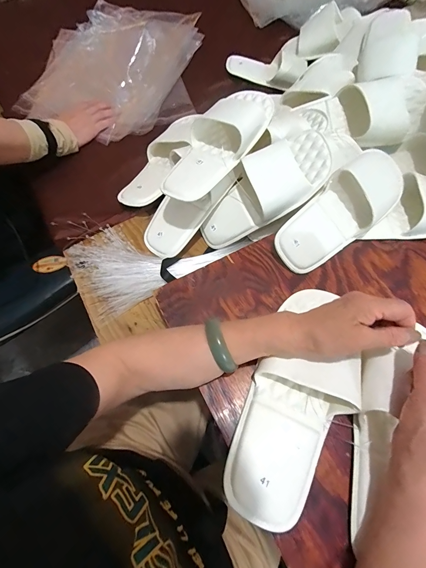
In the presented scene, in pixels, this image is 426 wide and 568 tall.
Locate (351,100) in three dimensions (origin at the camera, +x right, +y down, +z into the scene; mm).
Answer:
(246, -325, 510)

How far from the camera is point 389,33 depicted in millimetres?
534

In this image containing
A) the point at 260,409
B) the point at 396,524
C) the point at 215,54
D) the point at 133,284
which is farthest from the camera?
the point at 215,54

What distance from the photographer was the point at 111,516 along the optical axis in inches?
9.38

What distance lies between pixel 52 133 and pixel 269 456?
0.65 m

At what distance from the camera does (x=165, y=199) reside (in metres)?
0.52

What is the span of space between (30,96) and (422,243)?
864mm

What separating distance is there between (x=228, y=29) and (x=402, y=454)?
1.11 metres

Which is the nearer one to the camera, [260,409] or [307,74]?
[260,409]

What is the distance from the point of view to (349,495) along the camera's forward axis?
0.31 m

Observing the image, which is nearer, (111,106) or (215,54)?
(111,106)

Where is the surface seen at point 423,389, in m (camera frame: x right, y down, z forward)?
(0.190, 0.095, 0.261)

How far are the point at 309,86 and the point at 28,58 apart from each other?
4.587ft

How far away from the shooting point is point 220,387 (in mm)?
357

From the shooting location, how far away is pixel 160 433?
480 millimetres

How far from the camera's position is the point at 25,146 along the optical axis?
51.7 cm

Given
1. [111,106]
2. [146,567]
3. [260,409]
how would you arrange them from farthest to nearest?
[111,106] → [260,409] → [146,567]

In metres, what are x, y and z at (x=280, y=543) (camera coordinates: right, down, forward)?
(0.069, 0.266, 0.294)

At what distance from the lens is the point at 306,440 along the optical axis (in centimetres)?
32.0

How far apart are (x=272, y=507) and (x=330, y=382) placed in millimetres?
138

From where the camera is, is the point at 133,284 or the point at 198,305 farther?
the point at 133,284

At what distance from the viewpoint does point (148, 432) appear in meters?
0.48

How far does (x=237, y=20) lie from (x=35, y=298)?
98.8 cm
